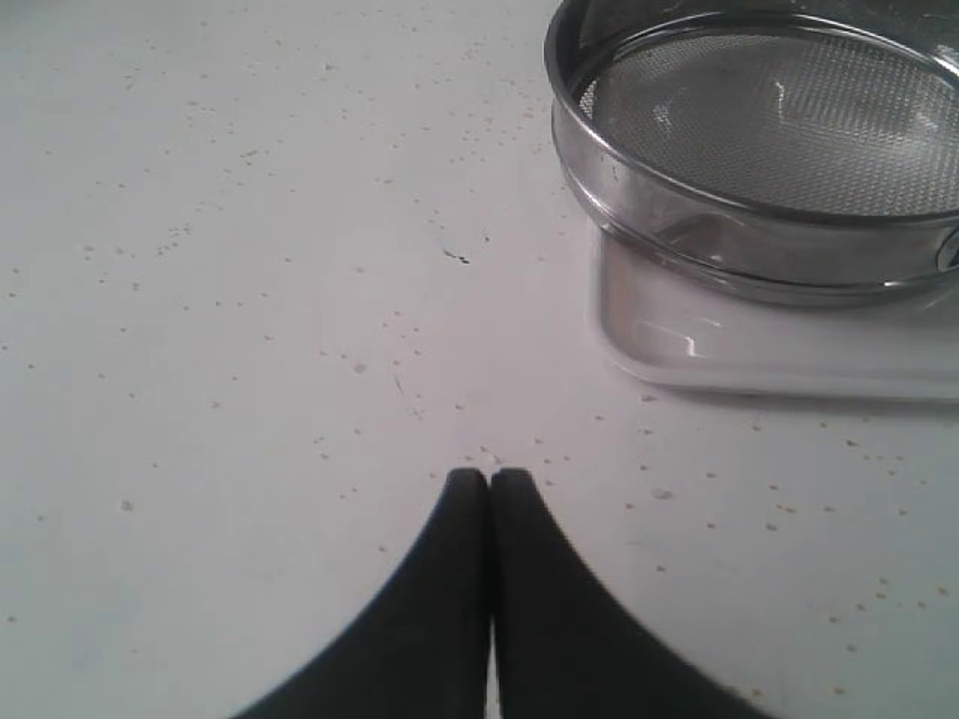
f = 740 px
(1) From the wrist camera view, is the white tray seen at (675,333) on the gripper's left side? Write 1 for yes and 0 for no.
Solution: 0
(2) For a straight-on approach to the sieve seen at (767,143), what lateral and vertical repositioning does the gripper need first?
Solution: Just 127 mm right and 32 mm up.
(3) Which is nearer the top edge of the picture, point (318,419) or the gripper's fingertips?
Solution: Point (318,419) is closer to the top edge than the gripper's fingertips.
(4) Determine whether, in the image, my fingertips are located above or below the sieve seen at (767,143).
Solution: In the image, the fingertips are below the sieve seen at (767,143).
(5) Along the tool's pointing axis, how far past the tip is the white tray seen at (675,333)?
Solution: 162 mm or so.
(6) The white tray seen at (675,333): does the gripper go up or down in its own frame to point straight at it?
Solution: Shift down.
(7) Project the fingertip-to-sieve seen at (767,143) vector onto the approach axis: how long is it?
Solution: About 236 mm, forward only.
